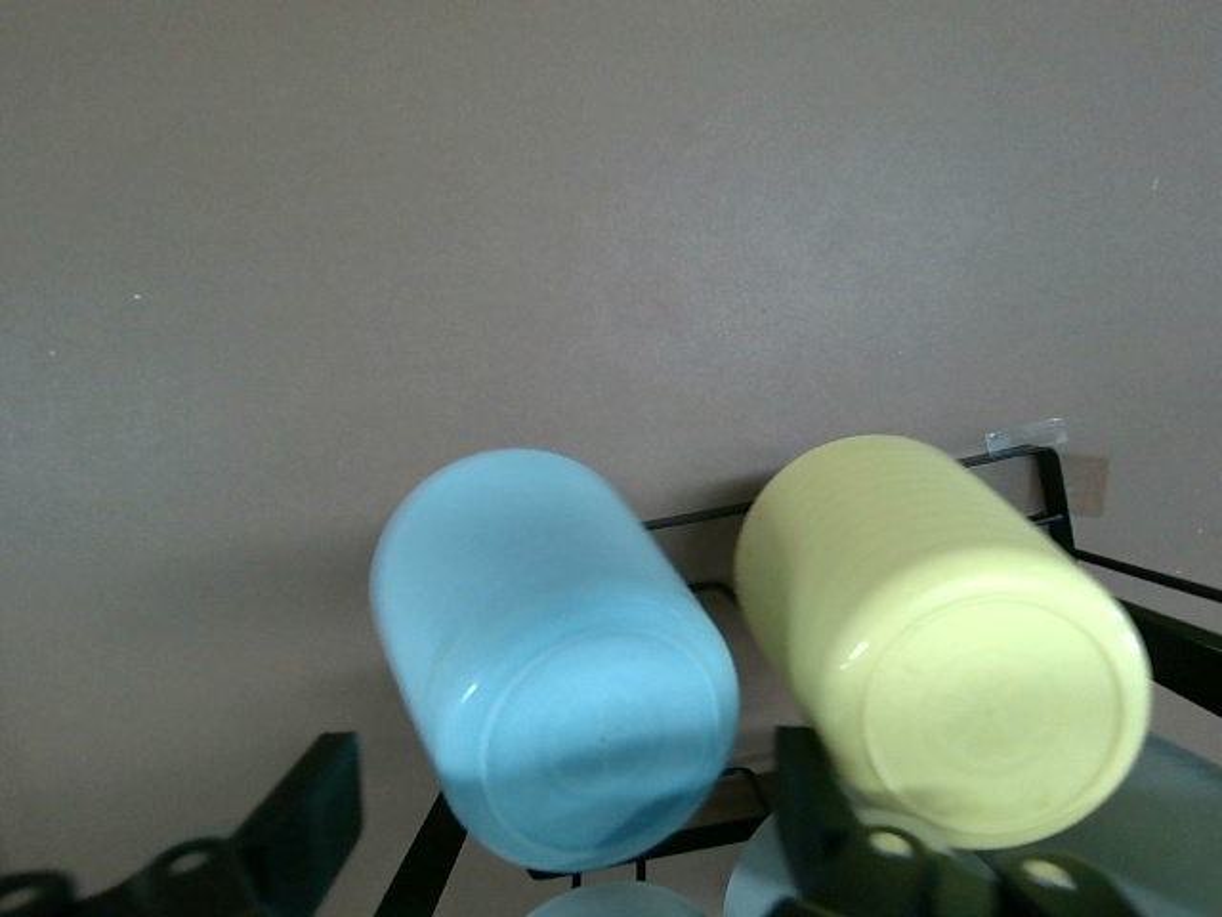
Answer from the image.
### Is the light blue cup @ (x=554, y=669) too wide for a parallel gripper with a 1 inch stroke?
(1) Yes
(2) No
1

### For the light blue cup @ (x=554, y=669), the stationary target, which direction must the yellow cup @ (x=944, y=640) be moved horizontally in the image?
(1) left
(2) right
1

